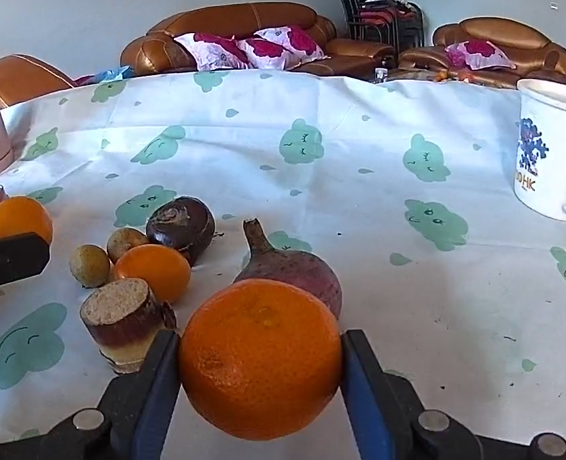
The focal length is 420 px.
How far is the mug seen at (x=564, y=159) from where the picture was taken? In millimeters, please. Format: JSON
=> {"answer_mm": 256}
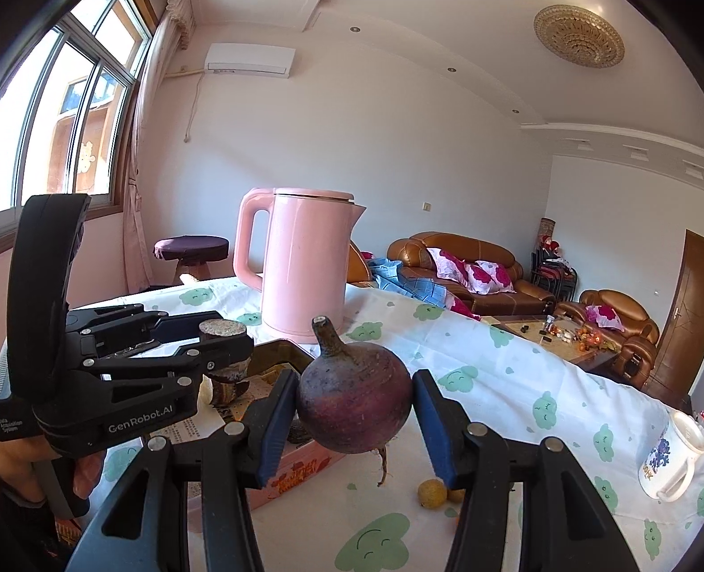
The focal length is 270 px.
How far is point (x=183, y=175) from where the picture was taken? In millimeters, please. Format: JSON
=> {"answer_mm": 1907}
